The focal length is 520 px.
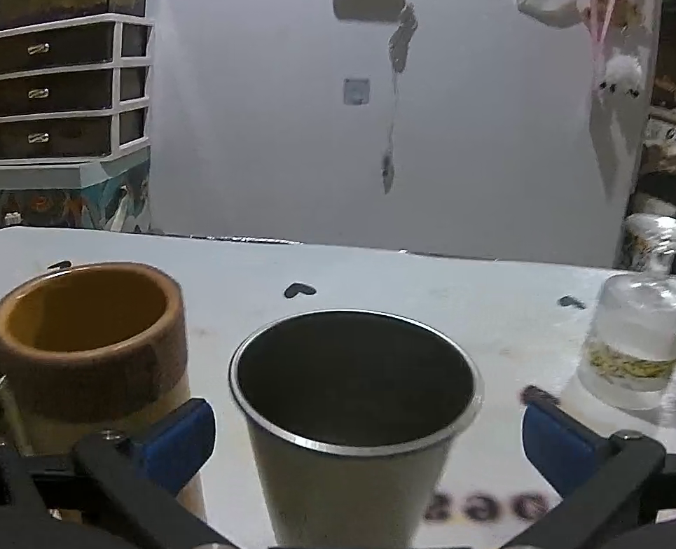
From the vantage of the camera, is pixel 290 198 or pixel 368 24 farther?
pixel 290 198

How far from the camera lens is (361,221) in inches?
45.40

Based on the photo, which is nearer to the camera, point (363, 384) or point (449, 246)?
point (363, 384)

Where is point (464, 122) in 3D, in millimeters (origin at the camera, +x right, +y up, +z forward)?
(264, 322, 1051)

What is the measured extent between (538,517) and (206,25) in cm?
109.2

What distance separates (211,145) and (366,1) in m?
0.46

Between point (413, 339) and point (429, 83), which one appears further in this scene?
point (429, 83)

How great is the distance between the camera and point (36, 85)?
85.7 centimetres

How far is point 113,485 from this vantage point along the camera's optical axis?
0.256 ft

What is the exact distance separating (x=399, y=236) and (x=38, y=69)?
853 mm

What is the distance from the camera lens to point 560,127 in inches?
40.37

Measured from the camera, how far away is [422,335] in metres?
0.19

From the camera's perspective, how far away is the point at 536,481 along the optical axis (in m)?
0.25

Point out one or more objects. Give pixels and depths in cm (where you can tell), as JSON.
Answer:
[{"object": "steel cup", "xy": [353, 417], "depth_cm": 20.8}, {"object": "white table", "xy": [476, 305], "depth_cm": 44.3}, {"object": "brown-banded cup", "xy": [94, 340]}]

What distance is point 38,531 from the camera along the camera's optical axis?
0.06 metres

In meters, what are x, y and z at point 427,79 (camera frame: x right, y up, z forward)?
(0.183, 0.407, 1.025)

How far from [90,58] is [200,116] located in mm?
301

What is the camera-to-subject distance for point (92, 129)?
2.942ft
